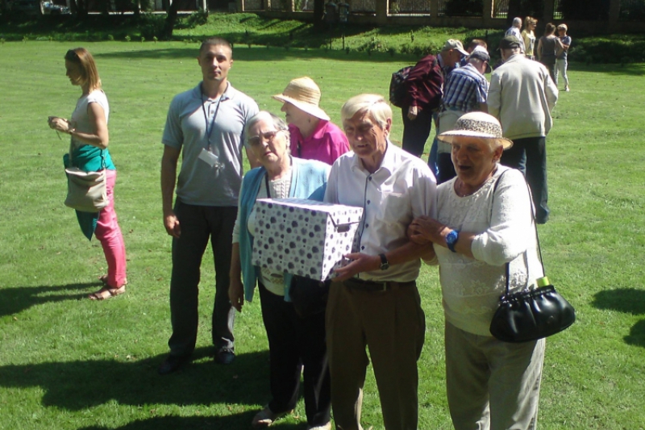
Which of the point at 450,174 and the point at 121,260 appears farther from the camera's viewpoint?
the point at 450,174

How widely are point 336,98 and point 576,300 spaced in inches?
498

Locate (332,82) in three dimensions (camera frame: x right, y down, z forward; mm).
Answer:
(311, -4080, 21297)

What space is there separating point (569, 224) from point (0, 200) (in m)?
7.26

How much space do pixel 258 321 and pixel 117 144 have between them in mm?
7970

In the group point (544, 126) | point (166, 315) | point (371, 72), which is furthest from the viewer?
point (371, 72)

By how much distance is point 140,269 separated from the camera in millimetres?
6859

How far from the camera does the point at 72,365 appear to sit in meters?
5.01

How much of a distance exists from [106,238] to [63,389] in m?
1.84

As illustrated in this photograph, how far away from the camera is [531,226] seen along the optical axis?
3.14 metres

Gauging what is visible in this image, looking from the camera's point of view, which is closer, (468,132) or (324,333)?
(468,132)

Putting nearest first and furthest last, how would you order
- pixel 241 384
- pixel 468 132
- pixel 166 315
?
pixel 468 132
pixel 241 384
pixel 166 315

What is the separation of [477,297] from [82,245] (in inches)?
219

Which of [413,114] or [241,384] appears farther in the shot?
[413,114]

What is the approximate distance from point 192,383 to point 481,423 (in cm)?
215

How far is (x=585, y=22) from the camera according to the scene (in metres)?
40.0

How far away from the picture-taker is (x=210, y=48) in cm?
454

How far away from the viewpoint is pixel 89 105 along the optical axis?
5777 mm

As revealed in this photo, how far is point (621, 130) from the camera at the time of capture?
14.0 meters

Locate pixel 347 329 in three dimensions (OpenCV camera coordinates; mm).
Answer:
(134, 604, 3639)

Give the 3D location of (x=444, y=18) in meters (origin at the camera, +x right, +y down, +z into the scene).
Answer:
(7.83, -12.55, 44.22)

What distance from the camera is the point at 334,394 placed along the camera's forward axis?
380 centimetres

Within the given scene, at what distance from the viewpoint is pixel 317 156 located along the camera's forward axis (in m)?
4.34
